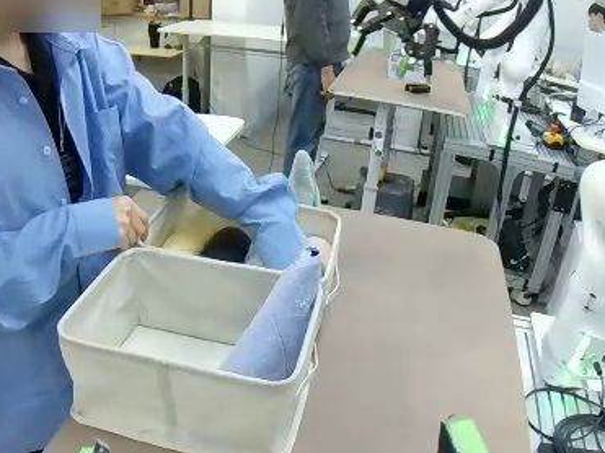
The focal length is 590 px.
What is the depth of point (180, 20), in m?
3.859
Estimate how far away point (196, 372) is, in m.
0.613
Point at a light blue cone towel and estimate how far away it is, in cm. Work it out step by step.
Pixel: (281, 323)
Edges: (263, 305), (305, 333)
Size in pixels = sqrt((305 - 263)^2 + (333 - 305)^2) = 50 px
Actual size ≈ 6.1 cm
Distance = focal length * actual size / size in pixels = 590 * 6.1 / 50 = 72.0 cm
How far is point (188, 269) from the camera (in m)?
0.815
